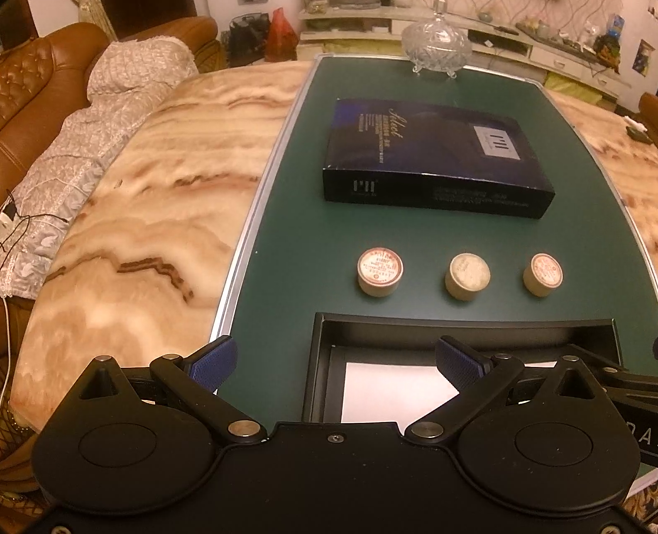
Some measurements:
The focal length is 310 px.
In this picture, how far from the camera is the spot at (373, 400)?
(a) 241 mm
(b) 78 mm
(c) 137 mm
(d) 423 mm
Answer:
a
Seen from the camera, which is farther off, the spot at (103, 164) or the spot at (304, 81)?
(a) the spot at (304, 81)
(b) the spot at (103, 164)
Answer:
b
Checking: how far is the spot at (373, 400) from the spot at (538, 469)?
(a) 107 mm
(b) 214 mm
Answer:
b
